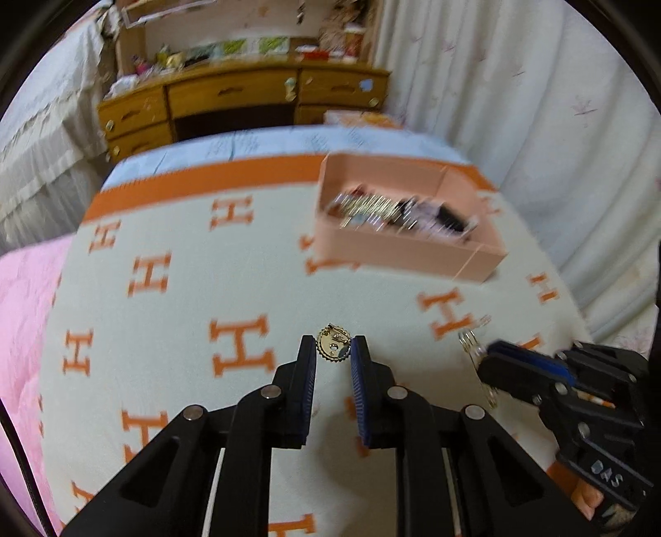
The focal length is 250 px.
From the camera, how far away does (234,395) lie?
5.99 inches

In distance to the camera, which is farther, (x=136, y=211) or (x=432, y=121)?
(x=432, y=121)

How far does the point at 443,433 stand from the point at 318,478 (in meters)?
0.110

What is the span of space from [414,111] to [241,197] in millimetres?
789

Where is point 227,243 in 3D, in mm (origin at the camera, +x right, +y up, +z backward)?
(-97, 35, -226)

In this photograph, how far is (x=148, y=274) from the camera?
196 millimetres

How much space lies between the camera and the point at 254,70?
632 mm

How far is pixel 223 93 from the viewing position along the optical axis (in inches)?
26.50

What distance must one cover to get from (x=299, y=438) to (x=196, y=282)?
6.88 inches

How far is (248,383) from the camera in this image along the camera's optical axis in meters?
0.159

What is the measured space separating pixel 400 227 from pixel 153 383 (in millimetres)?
255

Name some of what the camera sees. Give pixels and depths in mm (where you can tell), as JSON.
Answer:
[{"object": "wooden desk", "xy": [231, 100], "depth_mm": 706}, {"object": "pink quilt", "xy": [24, 314]}, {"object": "pin", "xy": [471, 343]}, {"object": "round gold brooch", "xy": [334, 345], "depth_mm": 127}, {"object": "pink open box", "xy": [409, 253], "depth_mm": 207}]

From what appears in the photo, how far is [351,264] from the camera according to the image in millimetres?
225

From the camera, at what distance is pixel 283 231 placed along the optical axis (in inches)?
9.46

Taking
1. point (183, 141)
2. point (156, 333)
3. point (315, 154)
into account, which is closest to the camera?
point (156, 333)

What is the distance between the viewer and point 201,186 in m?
0.274

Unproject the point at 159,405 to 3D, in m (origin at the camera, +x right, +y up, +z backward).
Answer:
(-0.123, -0.090, -0.137)

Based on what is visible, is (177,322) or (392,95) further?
(392,95)
